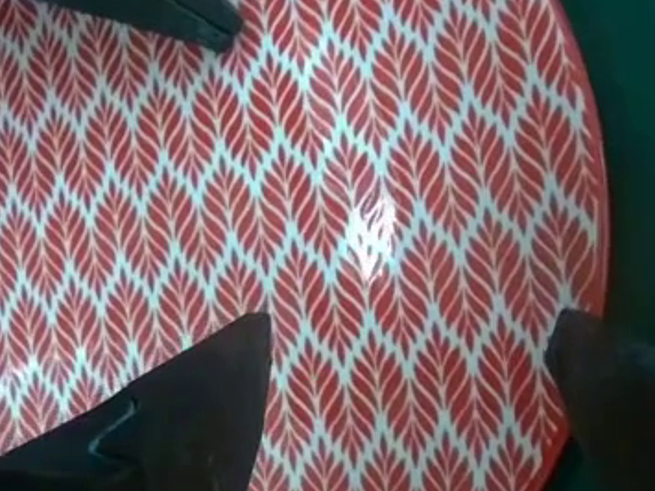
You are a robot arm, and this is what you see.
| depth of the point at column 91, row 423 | 0.069 m |
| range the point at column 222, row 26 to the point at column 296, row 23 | 0.019 m |
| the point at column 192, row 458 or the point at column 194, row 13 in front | the point at column 192, row 458 |
